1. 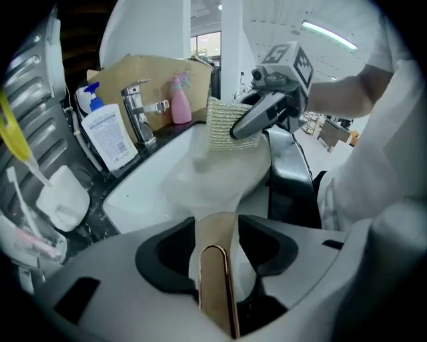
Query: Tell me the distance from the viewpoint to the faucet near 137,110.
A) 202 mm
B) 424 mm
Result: A
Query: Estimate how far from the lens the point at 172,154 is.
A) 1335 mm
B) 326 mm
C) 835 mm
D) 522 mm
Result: B
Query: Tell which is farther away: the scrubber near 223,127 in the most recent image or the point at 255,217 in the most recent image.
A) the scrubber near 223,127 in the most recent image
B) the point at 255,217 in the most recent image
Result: A
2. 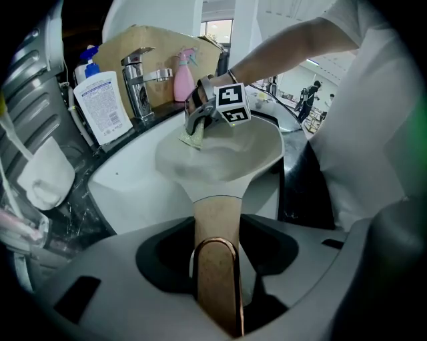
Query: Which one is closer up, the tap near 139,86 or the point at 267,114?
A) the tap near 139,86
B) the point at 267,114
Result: A
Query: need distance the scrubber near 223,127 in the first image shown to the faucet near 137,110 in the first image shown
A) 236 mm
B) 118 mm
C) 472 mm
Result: A
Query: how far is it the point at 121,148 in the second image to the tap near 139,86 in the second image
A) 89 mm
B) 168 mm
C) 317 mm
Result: B
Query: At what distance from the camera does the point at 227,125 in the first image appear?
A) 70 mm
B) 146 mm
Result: B
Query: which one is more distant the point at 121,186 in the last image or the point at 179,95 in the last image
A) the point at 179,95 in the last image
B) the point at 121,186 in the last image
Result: A
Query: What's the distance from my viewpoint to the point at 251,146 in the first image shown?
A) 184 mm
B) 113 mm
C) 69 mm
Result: A
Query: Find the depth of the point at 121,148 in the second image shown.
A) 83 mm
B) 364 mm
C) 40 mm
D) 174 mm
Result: D
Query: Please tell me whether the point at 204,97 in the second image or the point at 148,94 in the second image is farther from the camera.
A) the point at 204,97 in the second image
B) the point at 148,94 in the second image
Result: B
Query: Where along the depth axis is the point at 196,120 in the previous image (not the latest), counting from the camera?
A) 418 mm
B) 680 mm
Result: A
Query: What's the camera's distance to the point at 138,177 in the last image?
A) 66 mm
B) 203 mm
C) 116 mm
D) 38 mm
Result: B
